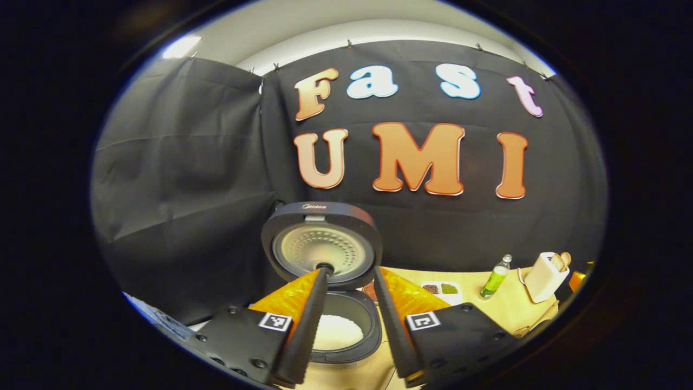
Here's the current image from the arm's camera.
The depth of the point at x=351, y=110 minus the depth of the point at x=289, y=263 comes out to 43 centimeters.
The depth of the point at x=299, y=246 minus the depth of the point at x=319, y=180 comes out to -59 centimeters.
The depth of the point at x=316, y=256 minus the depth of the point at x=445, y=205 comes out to -33 centimeters.
